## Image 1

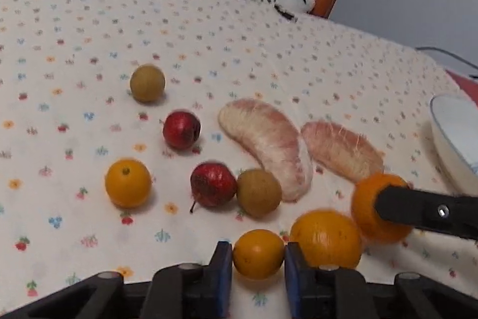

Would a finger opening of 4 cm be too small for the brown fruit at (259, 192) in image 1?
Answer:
no
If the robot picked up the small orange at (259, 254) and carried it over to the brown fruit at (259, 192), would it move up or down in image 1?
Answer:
up
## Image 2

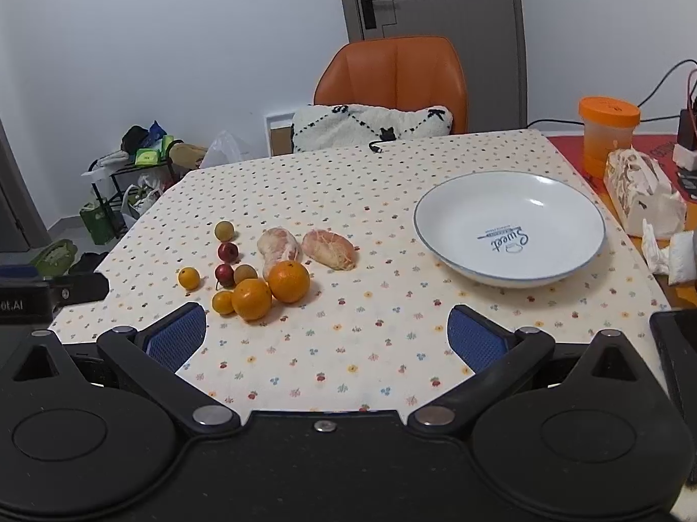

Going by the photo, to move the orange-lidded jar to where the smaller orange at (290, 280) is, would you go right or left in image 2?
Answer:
left
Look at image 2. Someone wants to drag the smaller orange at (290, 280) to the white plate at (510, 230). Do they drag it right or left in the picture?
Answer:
right
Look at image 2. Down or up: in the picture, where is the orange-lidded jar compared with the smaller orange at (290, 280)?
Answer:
up
